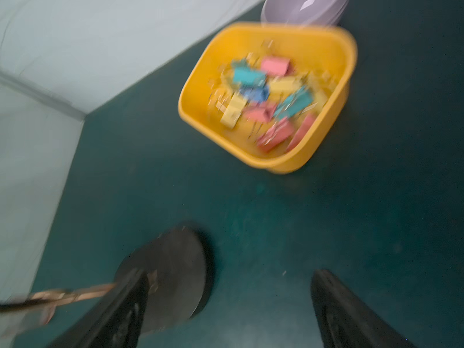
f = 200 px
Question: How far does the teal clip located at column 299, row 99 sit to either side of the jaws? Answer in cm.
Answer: right 10.1

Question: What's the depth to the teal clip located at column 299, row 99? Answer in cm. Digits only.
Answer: 26.6

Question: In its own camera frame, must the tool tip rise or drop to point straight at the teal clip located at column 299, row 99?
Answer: up

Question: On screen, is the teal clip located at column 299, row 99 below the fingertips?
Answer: no

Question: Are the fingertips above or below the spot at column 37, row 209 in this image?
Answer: below

